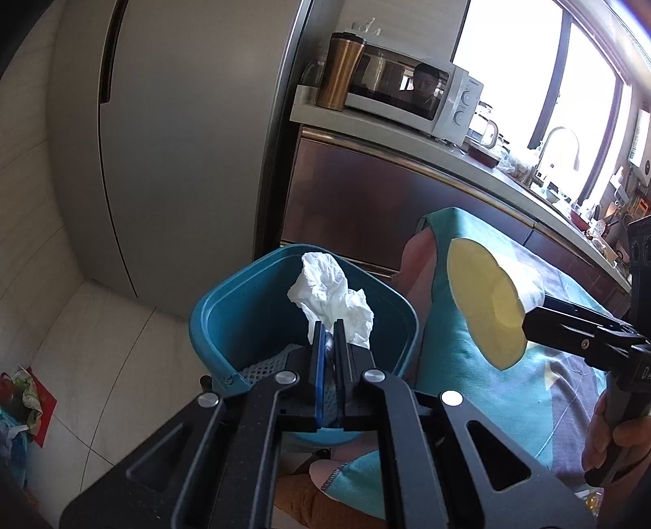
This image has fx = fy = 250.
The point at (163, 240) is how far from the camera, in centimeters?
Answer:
60.3 centimeters
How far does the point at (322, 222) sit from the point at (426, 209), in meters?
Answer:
0.268 meters
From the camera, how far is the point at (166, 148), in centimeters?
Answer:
43.5 centimeters
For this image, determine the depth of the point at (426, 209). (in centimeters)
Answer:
58.4 centimeters
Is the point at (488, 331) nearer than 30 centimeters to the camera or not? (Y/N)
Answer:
Y
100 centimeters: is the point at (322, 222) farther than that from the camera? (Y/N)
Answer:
N
